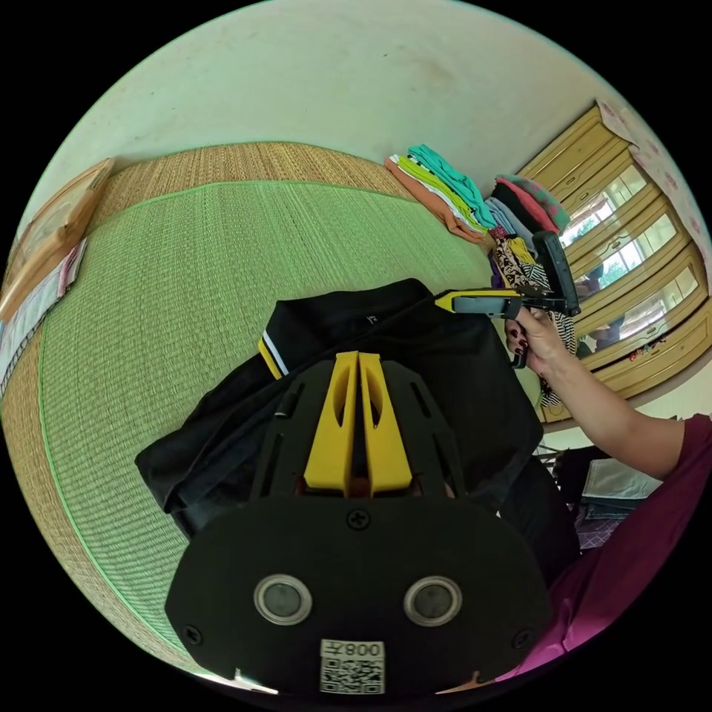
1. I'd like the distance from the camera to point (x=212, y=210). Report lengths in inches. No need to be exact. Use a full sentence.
The z-distance from the camera to point (x=212, y=210) is 11 in.
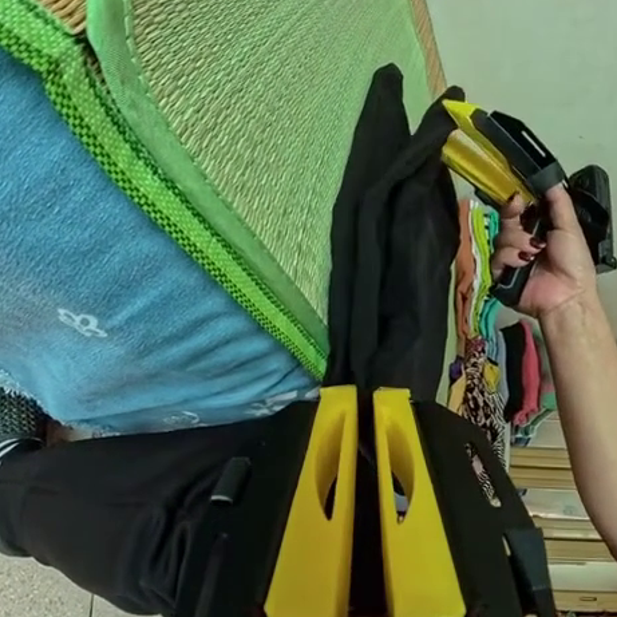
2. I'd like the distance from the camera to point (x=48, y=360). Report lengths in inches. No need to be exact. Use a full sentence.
The z-distance from the camera to point (x=48, y=360) is 9 in.
